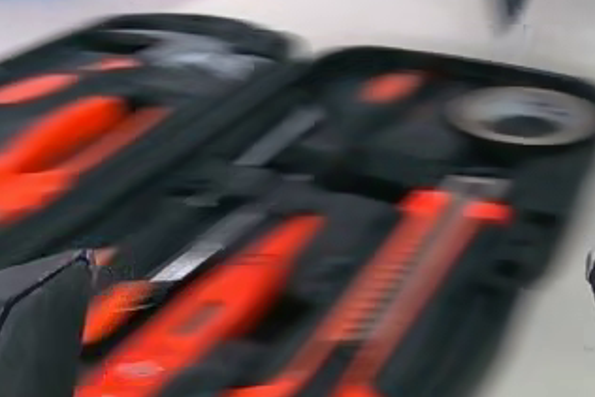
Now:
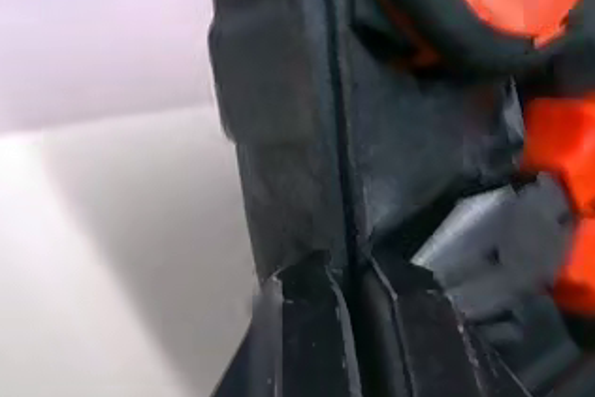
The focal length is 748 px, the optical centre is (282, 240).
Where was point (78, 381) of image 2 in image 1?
out of view
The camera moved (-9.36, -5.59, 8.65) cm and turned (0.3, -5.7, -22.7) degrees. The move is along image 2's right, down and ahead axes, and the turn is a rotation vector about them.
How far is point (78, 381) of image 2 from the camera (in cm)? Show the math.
Match in image 1: out of view, so can't triangulate
Depth by eye: about 18.1 cm
